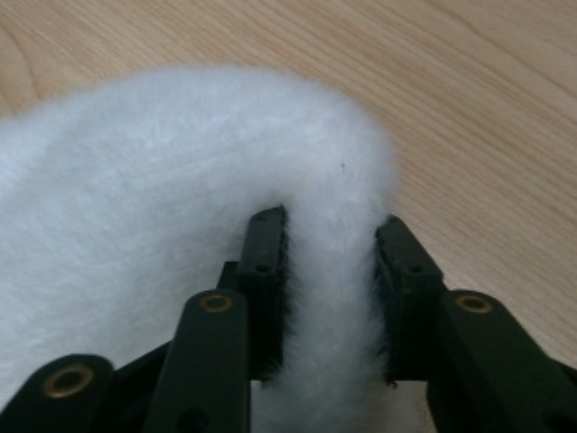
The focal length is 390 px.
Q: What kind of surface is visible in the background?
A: a light wood-grain surface
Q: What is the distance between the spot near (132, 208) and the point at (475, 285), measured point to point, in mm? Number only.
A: 95
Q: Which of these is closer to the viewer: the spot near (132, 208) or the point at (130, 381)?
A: point at (130, 381)
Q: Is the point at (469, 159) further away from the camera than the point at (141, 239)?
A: Yes.
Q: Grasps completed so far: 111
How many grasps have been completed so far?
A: 111 grasps
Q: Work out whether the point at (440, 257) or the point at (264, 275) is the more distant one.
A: point at (440, 257)
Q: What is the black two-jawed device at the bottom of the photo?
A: a robot gripper
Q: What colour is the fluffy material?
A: white
